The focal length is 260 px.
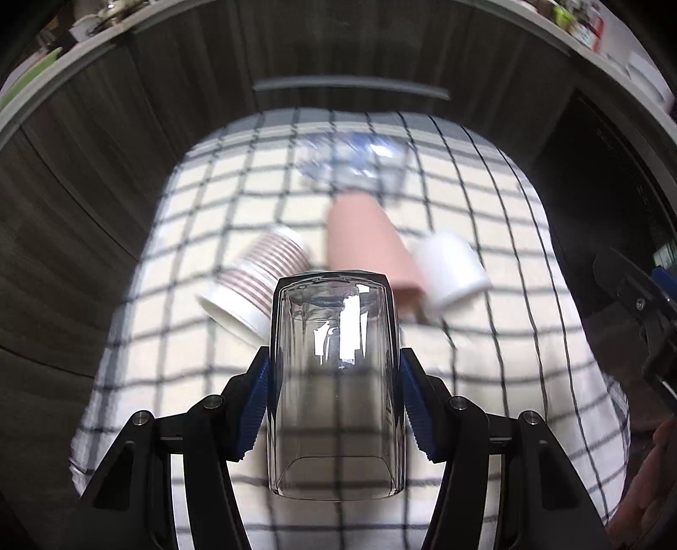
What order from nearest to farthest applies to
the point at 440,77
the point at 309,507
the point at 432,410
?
1. the point at 432,410
2. the point at 309,507
3. the point at 440,77

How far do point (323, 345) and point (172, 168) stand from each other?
1055 mm

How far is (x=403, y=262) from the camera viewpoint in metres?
0.190

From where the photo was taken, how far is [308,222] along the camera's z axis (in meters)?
0.283

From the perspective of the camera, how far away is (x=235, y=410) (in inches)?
2.82

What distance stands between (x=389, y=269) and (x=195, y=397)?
0.678ft

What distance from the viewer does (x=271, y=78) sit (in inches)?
21.74

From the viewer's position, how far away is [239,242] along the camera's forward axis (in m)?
0.271

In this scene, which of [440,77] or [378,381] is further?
[440,77]

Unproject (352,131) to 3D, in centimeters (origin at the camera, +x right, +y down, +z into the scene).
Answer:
(2.7, -24.7, 35.6)

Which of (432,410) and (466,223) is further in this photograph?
(466,223)

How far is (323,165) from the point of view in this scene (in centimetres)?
26.1

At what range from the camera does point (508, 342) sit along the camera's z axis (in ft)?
0.741

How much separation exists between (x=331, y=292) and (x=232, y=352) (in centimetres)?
16.2

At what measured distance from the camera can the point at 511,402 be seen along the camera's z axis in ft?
0.657

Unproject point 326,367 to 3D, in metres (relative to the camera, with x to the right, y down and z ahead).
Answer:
(-0.003, 0.030, 0.095)

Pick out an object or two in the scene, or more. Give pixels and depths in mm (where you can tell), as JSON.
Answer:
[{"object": "checked cloth", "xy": [486, 338], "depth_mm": 229}, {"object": "clear glass", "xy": [334, 372]}]

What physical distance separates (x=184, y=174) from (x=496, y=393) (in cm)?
49.7
